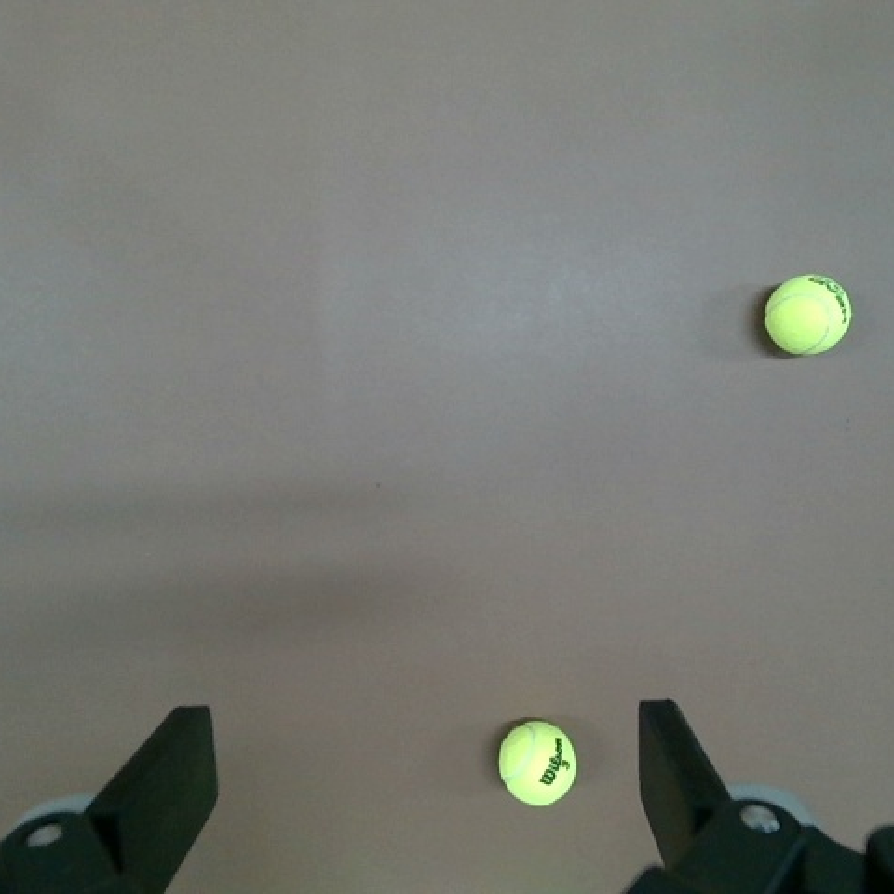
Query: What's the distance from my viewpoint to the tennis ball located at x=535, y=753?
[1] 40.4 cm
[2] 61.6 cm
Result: 2
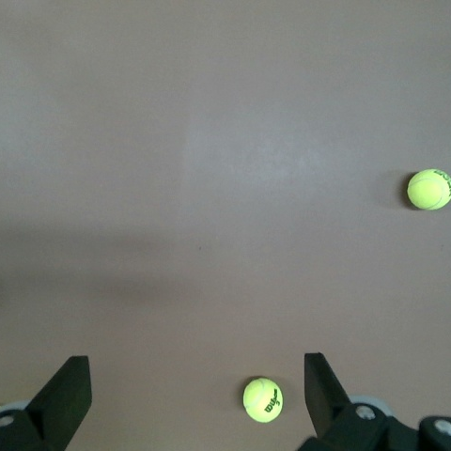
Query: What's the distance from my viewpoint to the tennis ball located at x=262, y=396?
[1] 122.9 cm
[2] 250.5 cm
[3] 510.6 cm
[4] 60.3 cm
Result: 4
